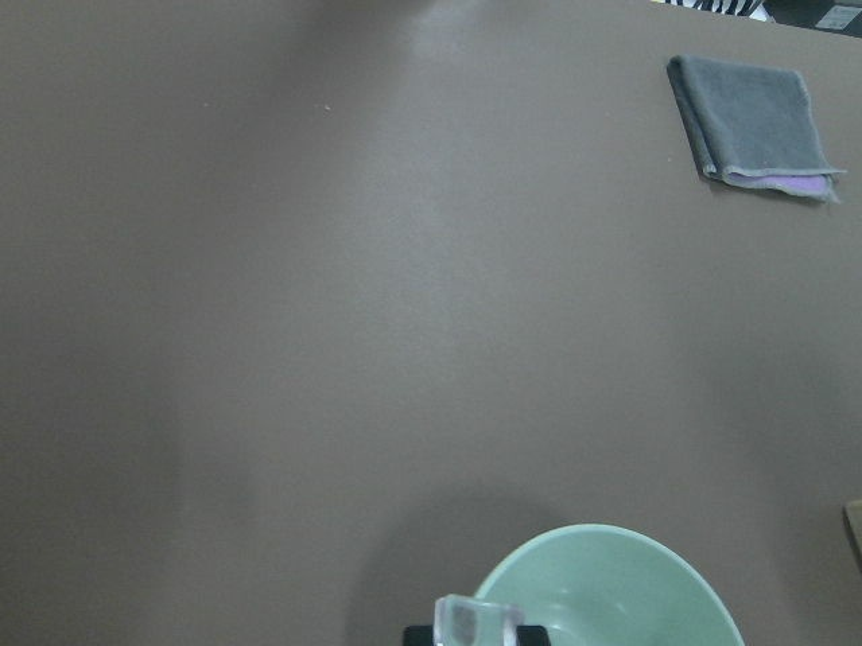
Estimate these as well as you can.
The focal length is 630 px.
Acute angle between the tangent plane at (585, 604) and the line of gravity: 42 deg
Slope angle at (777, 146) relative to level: 1 deg
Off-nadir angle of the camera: 30 deg
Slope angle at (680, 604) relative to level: 64 deg
